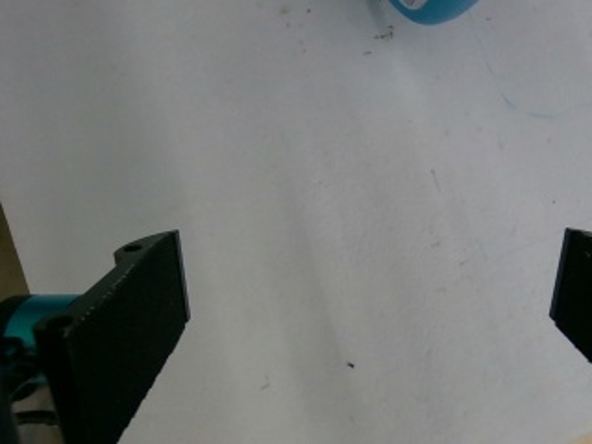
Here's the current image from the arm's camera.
<question>distance from camera to the surface at (x=530, y=283)?</question>
<answer>241 mm</answer>
<question>Can you estimate how far the surface at (x=406, y=304) is from the surface at (x=339, y=291)?</question>
<answer>41 mm</answer>
<question>Tell me: the surface at (x=119, y=341) or the surface at (x=339, y=291), which is nearer the camera?</question>
<answer>the surface at (x=119, y=341)</answer>
